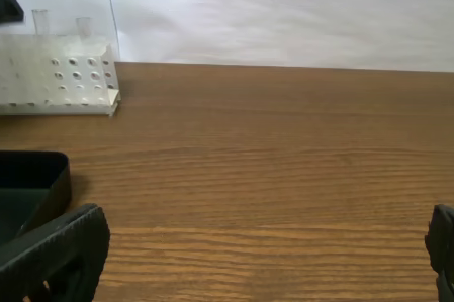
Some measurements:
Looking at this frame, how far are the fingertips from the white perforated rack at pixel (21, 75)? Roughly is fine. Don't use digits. forty-four centimetres
